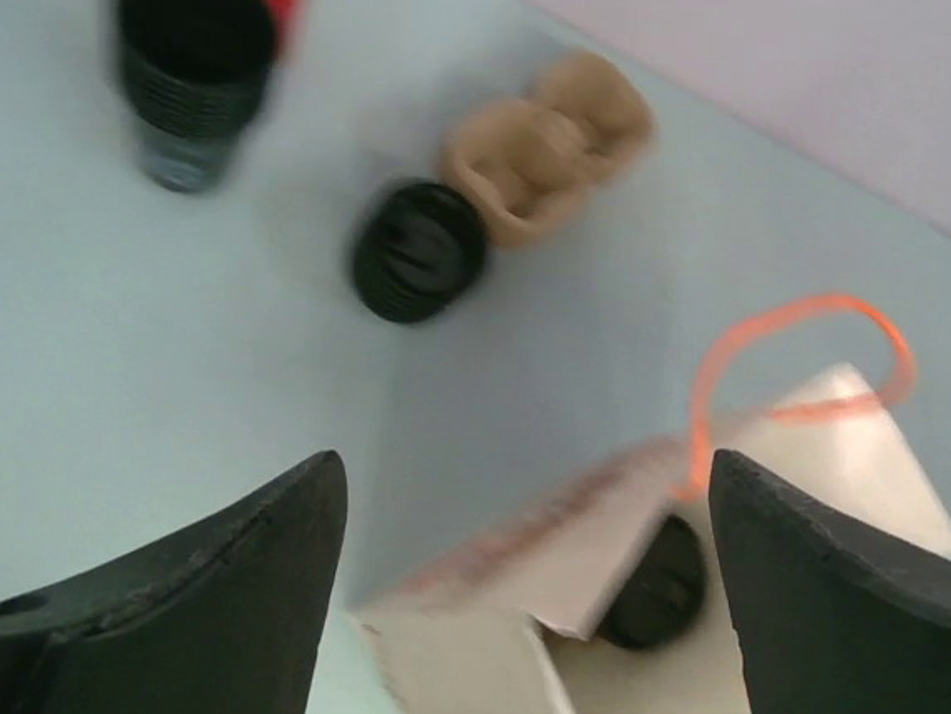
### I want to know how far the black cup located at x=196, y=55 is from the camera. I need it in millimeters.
420 millimeters.

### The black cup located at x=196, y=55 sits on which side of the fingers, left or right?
Left.

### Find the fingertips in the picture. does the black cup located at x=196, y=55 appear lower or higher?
Higher.

